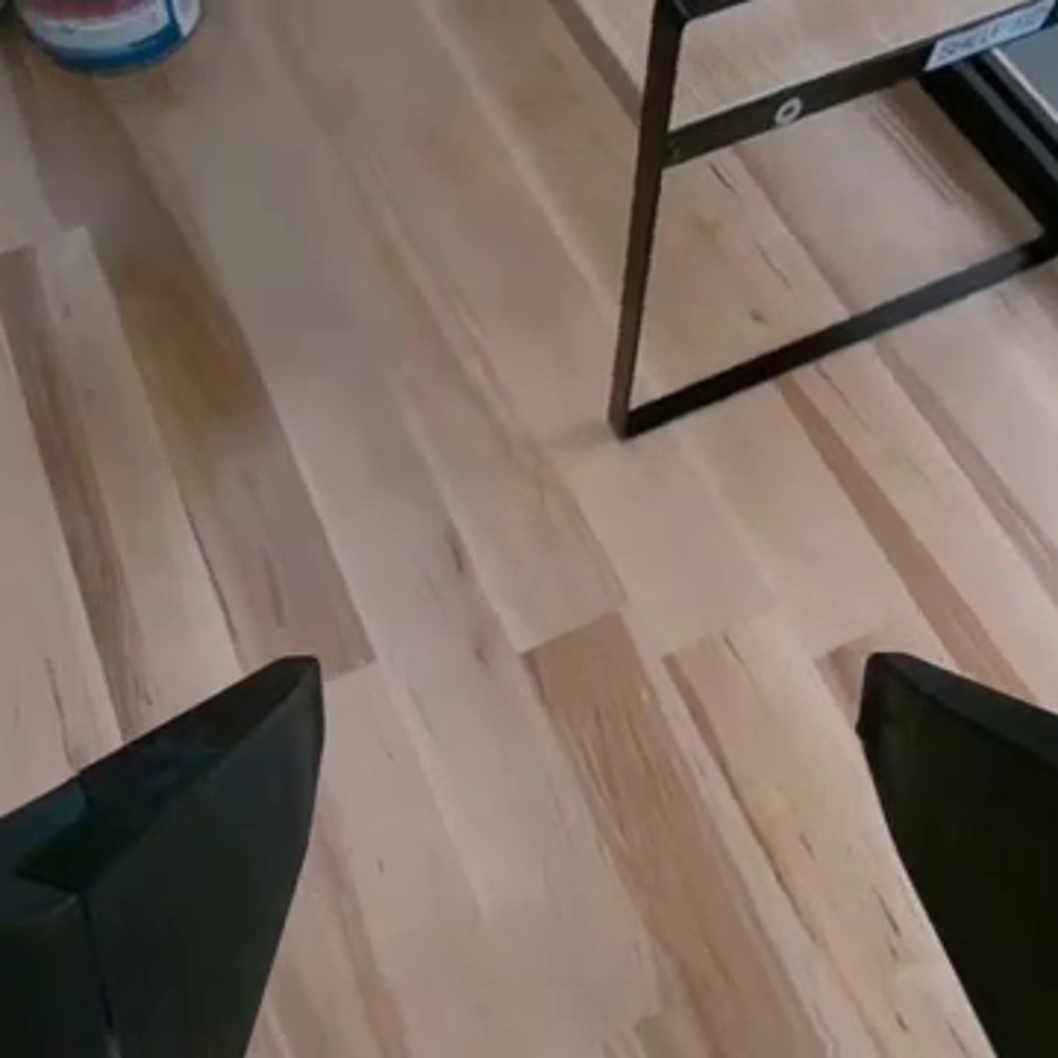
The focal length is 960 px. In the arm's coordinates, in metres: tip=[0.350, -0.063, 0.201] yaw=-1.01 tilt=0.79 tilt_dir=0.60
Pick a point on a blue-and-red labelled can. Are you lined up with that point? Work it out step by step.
Blue-and-red labelled can: at (95, 42)
Going straight down, the gripper lands at: (576, 864)
Offset right in the image ~ -0.209 m
Offset up in the image ~ 0.345 m
Image right, in the arm's axes = (cos(yaw), sin(yaw)) = (cos(-1.01), sin(-1.01)) = (0.532, -0.847)
Image up, in the arm's axes = (-sin(yaw), cos(yaw)) = (0.847, 0.532)
Move = offset right * image right + offset up * image up = -0.209 * (0.532, -0.847) + 0.345 * (0.847, 0.532) = (0.181, 0.361) m
Target = tip + move = (0.350, -0.063) + (0.181, 0.361) = (0.531, 0.298) m
Distance to move = sqrt(0.181**2 + 0.361**2) = 0.404 m
Lined up (within 0.02 m)? 0.404 >= 0.02, so no
